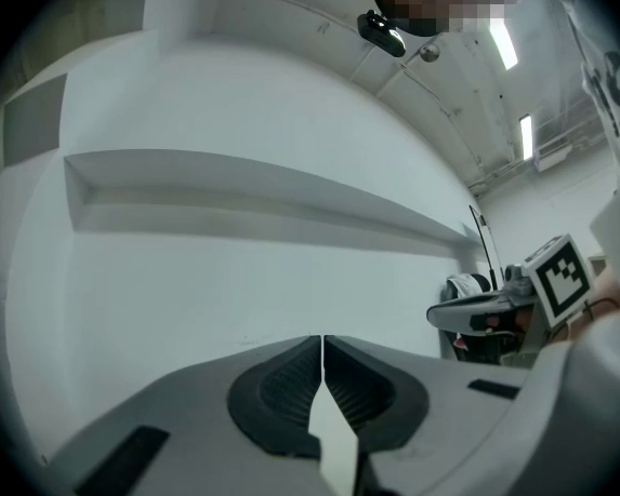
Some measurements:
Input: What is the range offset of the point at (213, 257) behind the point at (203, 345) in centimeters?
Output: 8.0 centimetres.
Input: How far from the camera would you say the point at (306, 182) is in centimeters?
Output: 45.9 centimetres.
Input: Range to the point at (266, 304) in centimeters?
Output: 42.3 centimetres.
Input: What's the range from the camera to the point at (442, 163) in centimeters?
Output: 155.9 centimetres.
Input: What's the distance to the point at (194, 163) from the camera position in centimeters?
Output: 33.6 centimetres.
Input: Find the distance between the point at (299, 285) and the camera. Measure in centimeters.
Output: 48.1 centimetres.
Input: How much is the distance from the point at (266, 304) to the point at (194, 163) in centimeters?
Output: 41.0 centimetres.
